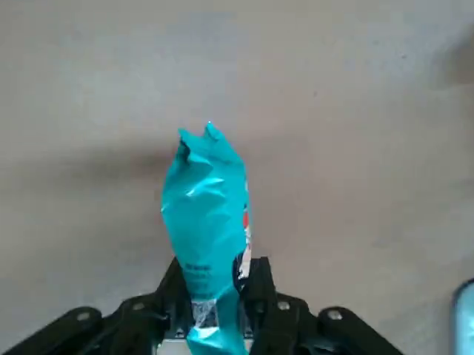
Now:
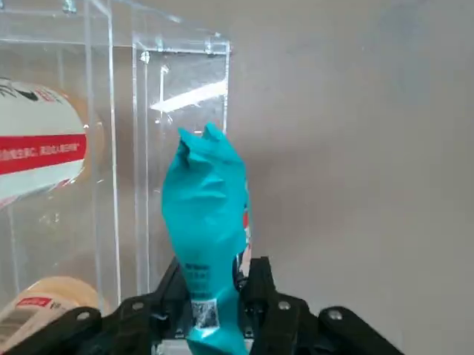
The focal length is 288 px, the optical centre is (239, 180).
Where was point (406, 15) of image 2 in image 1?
[208, 18]
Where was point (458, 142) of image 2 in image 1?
[266, 179]
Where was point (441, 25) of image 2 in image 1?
[249, 41]
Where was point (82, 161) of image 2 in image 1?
out of view
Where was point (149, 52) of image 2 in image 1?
out of view
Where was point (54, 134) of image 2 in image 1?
out of view
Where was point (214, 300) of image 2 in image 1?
moved
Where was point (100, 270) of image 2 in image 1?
out of view
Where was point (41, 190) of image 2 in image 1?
out of view
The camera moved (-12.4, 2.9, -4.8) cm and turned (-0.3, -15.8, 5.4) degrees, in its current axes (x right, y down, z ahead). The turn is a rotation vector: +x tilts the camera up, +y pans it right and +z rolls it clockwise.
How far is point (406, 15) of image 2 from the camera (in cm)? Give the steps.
In image 1: (208, 18)
Lens distortion: small
Corrected for the turn = (208, 18) rotated by (0.3, 15.8, -5.4) degrees = (273, 16)
Disparity in x = 273 - 406 = -133 px
Pixels from centre = 273 - 239 = 34 px
Depth = (focal length × move right - pixels from centre × move ahead) / disparity = (288 × (-12.4) - 34 × (-4.8)) / (-133) = (-3571.2 - (-163.2)) / (-133) = -3408 / (-133) = 25.6 cm
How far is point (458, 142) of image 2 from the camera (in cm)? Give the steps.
In image 1: (266, 179)
Lens distortion: small
Corrected for the turn = (266, 179) rotated by (0.3, 15.8, -5.4) degrees = (350, 171)
Disparity in x = 350 - 458 = -108 px
Pixels from centre = 350 - 239 = 111 px
Depth = (focal length × move right - pixels from centre × move ahead) / disparity = (288 × (-12.4) - 111 × (-4.8)) / (-108) = (-3571.2 - (-532.8)) / (-108) = -3038.4 / (-108) = 28.1 cm
